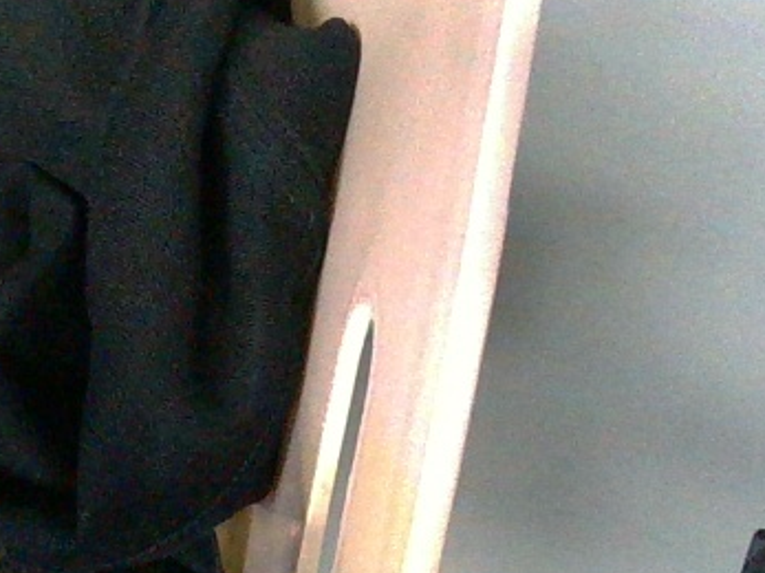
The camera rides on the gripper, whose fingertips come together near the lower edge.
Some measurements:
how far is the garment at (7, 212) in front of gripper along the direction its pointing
125 mm

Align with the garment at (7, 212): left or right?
Left

